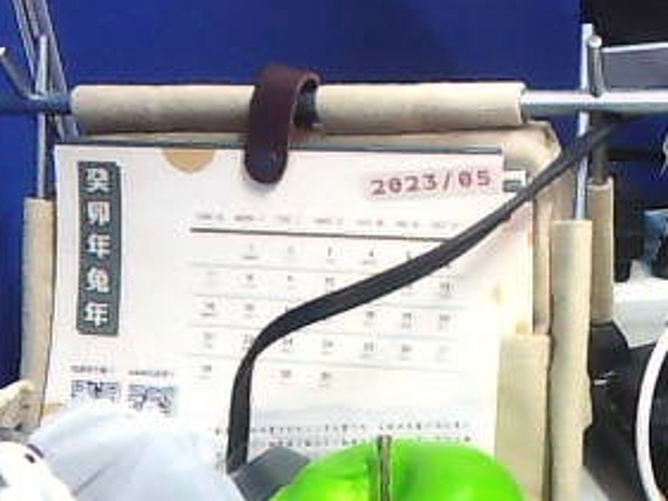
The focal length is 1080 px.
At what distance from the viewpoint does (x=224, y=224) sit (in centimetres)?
37.4

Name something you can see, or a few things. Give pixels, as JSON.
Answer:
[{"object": "calendar", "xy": [295, 297]}]

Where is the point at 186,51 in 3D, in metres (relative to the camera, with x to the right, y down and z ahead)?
(-0.070, -0.096, 0.550)

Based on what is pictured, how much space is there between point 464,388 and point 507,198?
0.207 feet

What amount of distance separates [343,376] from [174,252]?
0.073 m

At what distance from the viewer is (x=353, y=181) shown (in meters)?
0.359

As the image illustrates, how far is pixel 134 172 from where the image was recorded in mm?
386

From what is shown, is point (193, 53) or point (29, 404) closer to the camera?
point (29, 404)

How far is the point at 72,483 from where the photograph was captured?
0.345 meters

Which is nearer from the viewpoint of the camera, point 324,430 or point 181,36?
point 324,430

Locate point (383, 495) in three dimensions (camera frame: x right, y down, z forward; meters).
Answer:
(0.013, 0.064, 0.281)

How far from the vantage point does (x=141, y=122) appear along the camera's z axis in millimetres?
388

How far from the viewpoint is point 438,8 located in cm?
53.8

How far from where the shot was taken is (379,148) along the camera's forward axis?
1.172 ft

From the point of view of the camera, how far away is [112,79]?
1.829ft

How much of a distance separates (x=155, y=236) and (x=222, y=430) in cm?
7.1

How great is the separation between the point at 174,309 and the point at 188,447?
54mm

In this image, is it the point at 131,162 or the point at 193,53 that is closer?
the point at 131,162
